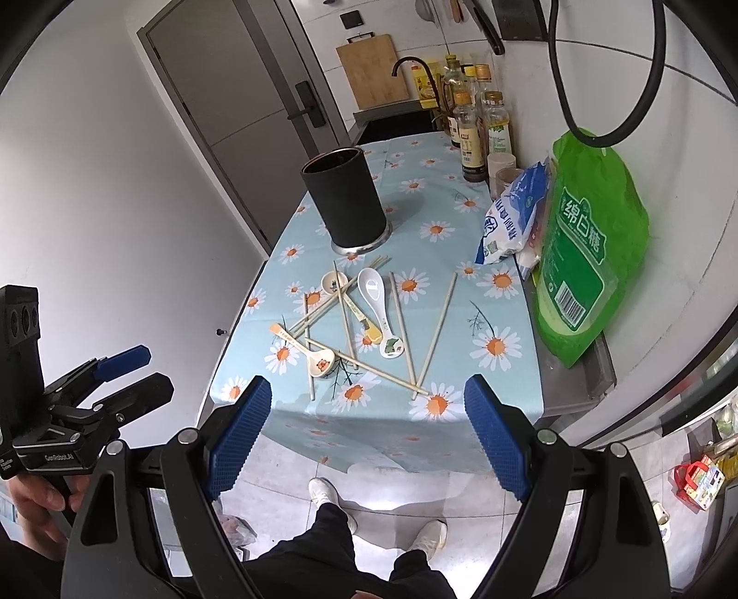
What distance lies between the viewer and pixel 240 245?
6.169 ft

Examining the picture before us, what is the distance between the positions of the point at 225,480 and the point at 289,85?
63.06 inches

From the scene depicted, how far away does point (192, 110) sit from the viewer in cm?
115.7

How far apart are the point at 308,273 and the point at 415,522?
100.7 cm

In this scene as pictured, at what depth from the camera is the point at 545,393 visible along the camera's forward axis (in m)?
0.252

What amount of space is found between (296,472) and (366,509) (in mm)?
373

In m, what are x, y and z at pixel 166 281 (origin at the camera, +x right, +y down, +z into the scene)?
(-1.108, -0.133, 1.290)

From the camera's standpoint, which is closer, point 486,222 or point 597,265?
point 597,265

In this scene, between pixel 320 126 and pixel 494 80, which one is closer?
pixel 494 80

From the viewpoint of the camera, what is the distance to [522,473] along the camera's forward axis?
0.061 m

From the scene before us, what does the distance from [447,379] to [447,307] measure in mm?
104

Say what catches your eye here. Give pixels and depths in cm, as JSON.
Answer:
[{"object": "white ceramic spoon", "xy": [375, 287], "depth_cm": 41.2}, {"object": "green bag", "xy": [590, 243], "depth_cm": 18.7}, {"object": "daisy-print tablecloth", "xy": [502, 322], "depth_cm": 32.4}, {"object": "black cylindrical utensil holder", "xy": [345, 197], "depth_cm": 41.7}, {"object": "small cream spoon", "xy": [332, 282], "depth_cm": 45.7}, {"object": "blue-white bag", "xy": [512, 212], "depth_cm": 35.3}]

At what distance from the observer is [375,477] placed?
1.015 meters

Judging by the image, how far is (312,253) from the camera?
0.542m

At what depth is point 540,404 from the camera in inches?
9.72

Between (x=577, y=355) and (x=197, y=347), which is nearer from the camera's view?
(x=577, y=355)

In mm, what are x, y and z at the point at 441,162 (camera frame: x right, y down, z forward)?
(193, -365, 639)

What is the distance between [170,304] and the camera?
51.68 inches
